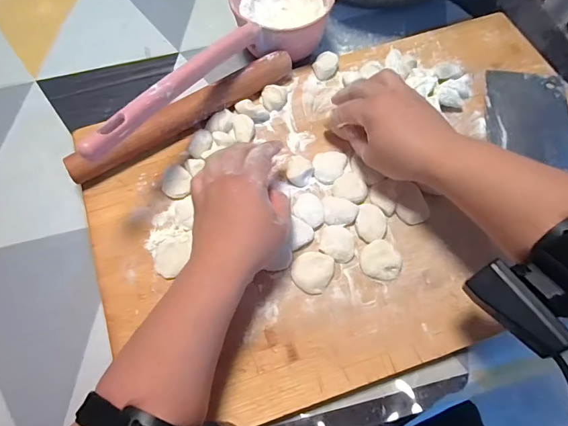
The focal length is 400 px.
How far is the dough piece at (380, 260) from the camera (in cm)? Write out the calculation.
Edges: (359, 261), (402, 261)
Real span ≈ 4.1 cm
Span in pixels = 402 - 359 = 43 px
Depth = focal length × real span / span in pixels = 400 × 4.1 / 43 = 38.1 cm
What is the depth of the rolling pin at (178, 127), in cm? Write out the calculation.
Edges: (69, 175), (291, 62)
Real span ≈ 27.1 cm
Span in pixels = √((291 - 69)² + (175 - 62)²) = 249 px
Depth = focal length × real span / span in pixels = 400 × 27.1 / 249 = 43.5 cm
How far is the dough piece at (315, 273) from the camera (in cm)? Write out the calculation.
Edges: (290, 272), (334, 272)
Real span ≈ 4.1 cm
Span in pixels = 334 - 290 = 44 px
Depth = focal length × real span / span in pixels = 400 × 4.1 / 44 = 37.3 cm
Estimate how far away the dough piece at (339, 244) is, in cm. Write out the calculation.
Edges: (337, 225), (338, 263)
Real span ≈ 3.6 cm
Span in pixels = √((338 - 337)² + (263 - 225)²) = 38 px
Depth = focal length × real span / span in pixels = 400 × 3.6 / 38 = 37.9 cm
